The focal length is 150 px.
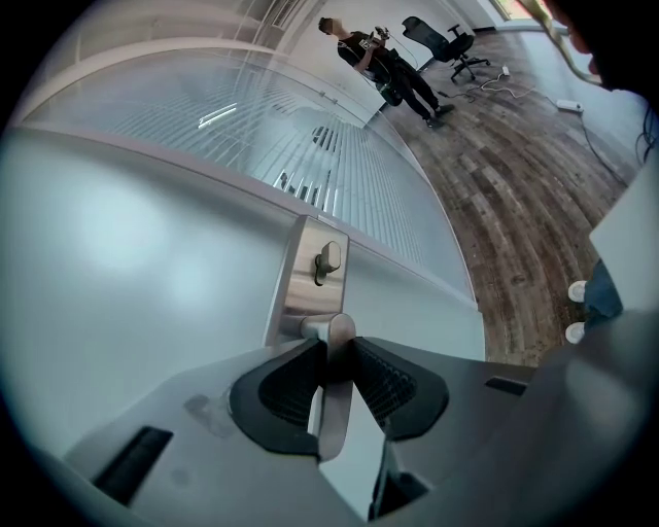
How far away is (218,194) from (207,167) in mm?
53

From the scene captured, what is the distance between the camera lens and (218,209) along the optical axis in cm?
18.4

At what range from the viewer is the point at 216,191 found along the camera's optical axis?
0.564 feet

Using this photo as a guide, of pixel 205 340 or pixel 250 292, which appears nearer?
pixel 205 340

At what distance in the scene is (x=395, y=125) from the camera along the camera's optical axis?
2114 mm

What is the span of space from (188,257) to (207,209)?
75 millimetres

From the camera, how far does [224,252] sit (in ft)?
0.588

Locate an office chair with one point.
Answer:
(454, 46)

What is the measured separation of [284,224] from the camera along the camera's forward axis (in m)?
0.224

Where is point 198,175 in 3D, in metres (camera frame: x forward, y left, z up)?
(0.158, 0.185, 0.121)

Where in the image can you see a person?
[386, 66]

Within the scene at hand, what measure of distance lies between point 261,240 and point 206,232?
0.251 feet

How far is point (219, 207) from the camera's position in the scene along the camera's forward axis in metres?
0.183

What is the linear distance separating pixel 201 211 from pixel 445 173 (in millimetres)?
1751

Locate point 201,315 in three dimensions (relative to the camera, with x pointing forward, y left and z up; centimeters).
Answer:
(14.0, 14.7, -5.9)

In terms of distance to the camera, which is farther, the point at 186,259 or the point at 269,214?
the point at 269,214

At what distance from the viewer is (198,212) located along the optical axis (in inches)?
6.79

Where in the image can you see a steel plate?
(309, 278)

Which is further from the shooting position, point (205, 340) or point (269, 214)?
point (269, 214)

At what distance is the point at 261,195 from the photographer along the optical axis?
0.666 feet
